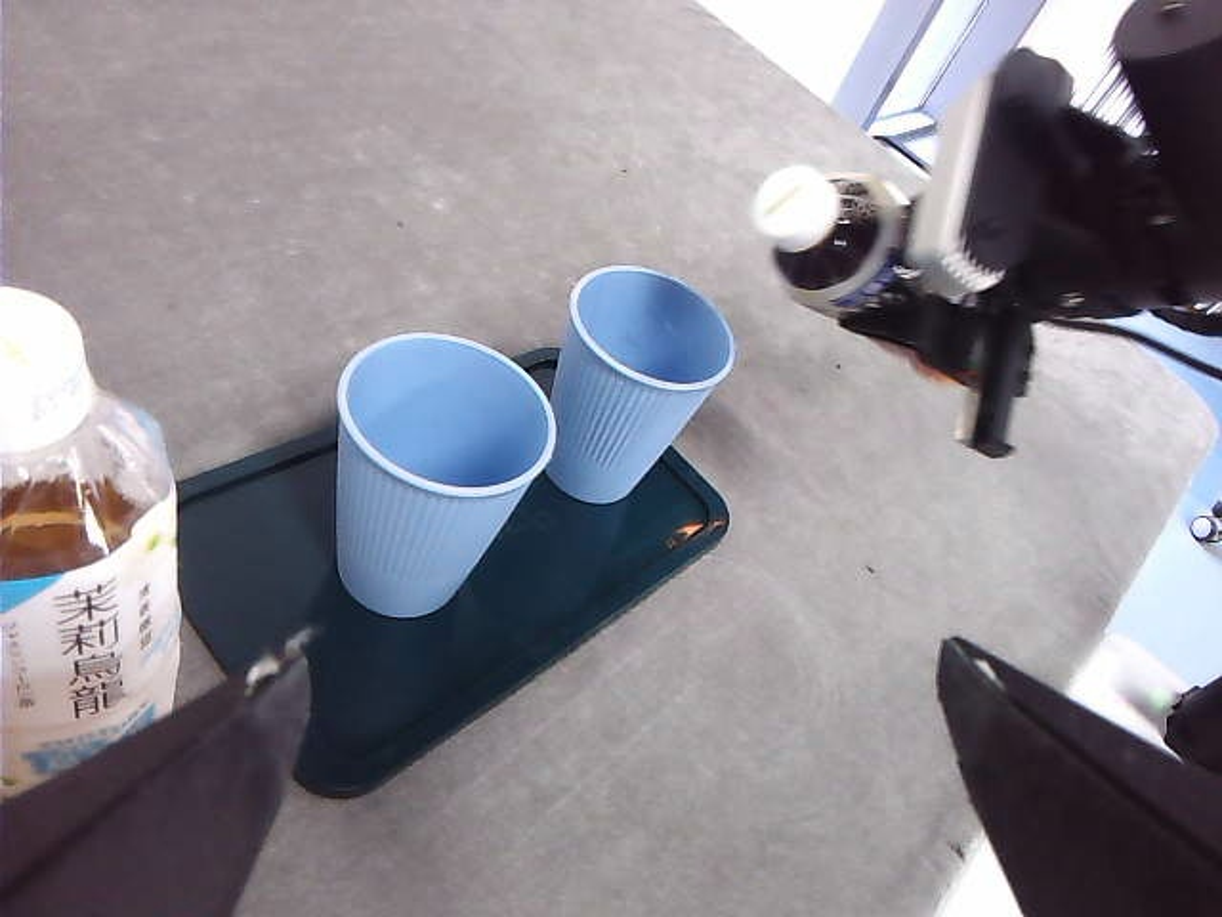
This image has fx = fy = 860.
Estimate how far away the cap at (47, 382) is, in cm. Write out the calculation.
Real size ≈ 2.9 cm
Edges: (47, 298), (47, 444)
Apparent size = 444 − 298 = 146 px
Distance = focal length × real size ÷ apparent size = 860 × 2.9 ÷ 146 = 17.1 cm
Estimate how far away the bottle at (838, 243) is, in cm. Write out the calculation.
Real size ≈ 5.5 cm
Edges: (764, 233), (901, 252)
Apparent size = √((901 − 764)² + (252 − 233)²) = 138 px
Distance = focal length × real size ÷ apparent size = 860 × 5.5 ÷ 138 = 34.3 cm
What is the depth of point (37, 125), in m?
0.509
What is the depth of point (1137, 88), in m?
0.271
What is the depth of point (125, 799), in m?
0.084
